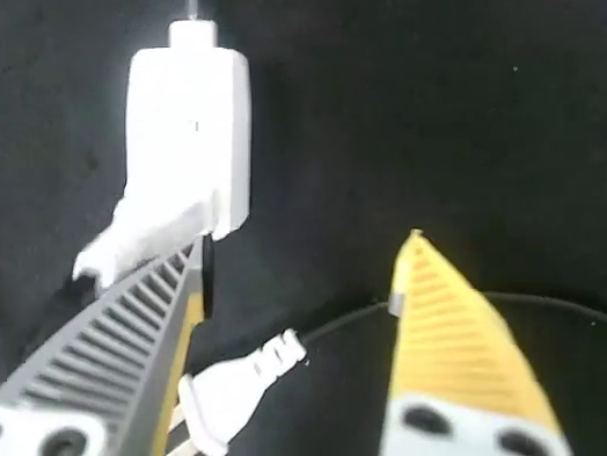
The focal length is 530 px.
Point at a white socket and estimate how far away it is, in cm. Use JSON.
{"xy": [191, 143], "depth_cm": 13.7}
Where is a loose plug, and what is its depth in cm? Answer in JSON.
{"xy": [238, 392], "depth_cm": 15.5}
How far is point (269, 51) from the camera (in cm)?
15.5
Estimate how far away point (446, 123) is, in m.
0.153
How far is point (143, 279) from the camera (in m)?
0.108
